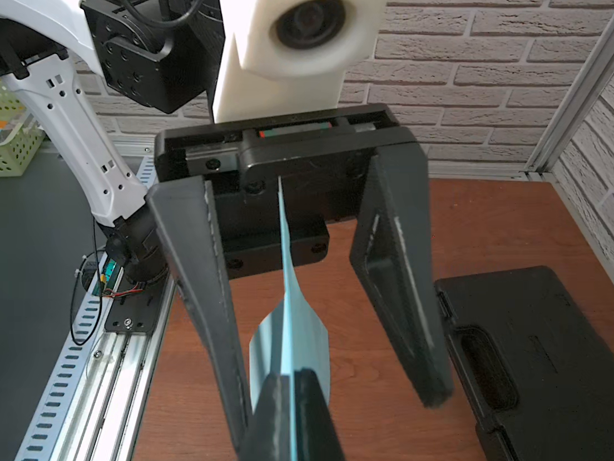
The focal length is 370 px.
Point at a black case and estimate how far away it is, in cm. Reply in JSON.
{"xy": [568, 427], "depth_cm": 40.9}
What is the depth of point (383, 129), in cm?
15.9
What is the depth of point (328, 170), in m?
0.155
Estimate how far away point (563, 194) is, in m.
0.760
